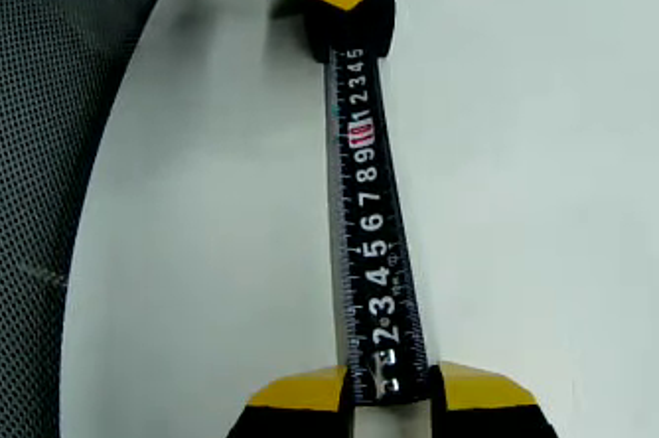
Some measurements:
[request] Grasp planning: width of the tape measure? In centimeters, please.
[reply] 2.3 centimetres
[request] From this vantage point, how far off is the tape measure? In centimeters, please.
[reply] 11.5 centimetres
